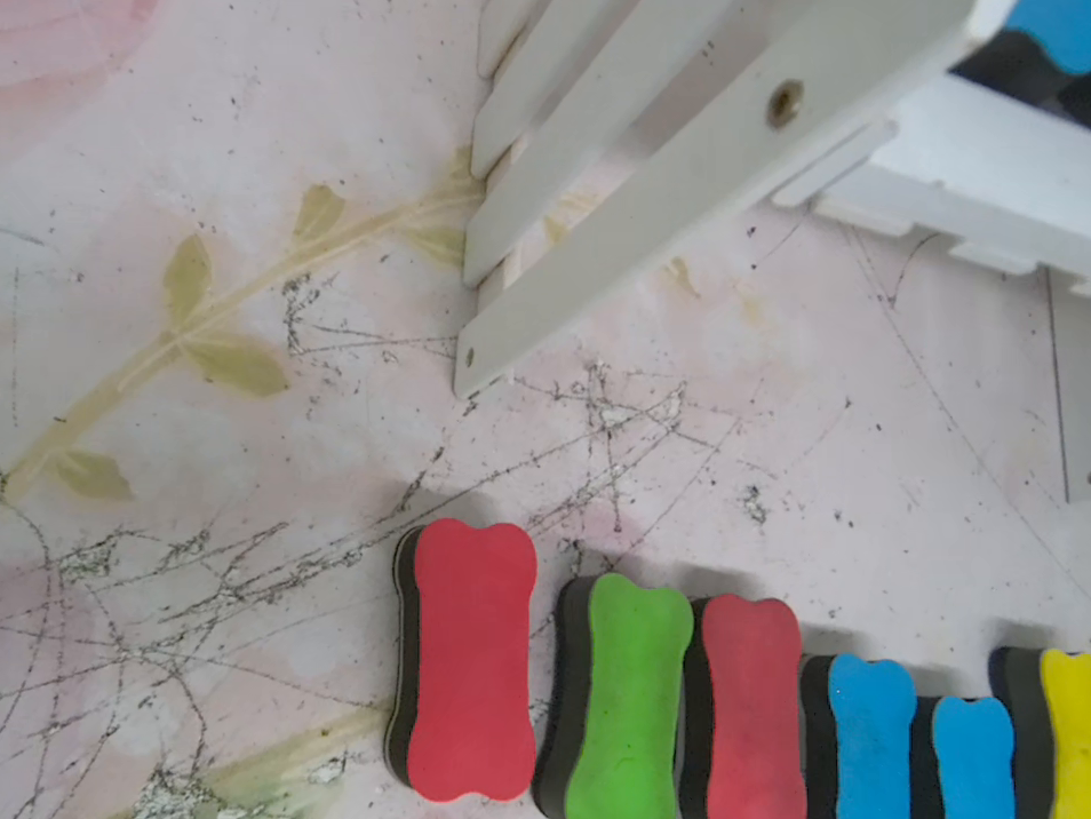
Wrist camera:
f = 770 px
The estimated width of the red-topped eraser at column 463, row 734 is 3.6 centimeters.
